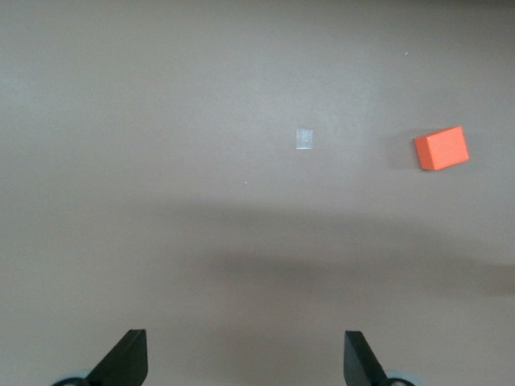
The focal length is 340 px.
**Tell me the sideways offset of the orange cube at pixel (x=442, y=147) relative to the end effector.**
254 mm to the right

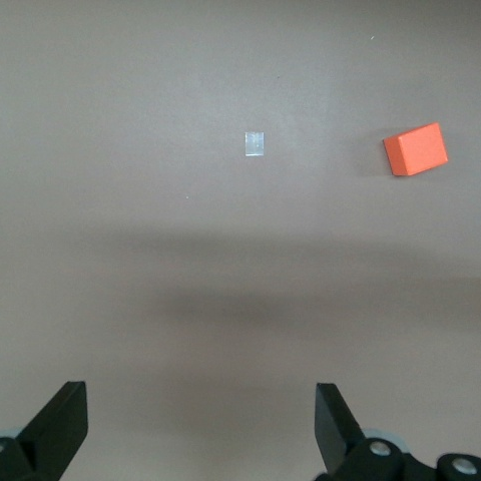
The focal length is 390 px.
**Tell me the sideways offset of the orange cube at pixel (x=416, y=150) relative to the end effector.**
235 mm to the right

